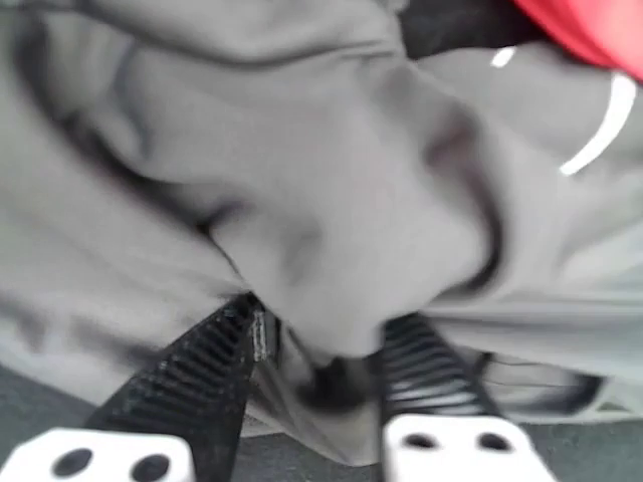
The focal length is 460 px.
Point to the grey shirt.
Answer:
(332, 201)

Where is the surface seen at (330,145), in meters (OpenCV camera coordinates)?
(0.005, -0.021, 0.109)

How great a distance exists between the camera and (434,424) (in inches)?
3.68

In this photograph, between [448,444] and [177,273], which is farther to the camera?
[177,273]

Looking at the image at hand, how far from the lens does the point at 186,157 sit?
0.117 meters

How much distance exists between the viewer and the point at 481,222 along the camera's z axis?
0.370 feet

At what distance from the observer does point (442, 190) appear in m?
0.111

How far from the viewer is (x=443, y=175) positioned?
11.0cm

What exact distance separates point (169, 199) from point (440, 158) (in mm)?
73

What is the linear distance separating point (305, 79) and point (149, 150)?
0.146 feet

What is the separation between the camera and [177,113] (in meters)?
0.115

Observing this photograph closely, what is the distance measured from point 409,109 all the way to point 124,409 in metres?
0.092

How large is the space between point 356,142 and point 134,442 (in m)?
0.079

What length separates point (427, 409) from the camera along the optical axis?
10.0 centimetres

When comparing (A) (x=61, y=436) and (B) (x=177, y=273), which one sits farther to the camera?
(B) (x=177, y=273)

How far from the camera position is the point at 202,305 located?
5.53 inches

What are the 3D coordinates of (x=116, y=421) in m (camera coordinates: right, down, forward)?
(-0.040, 0.039, 0.096)
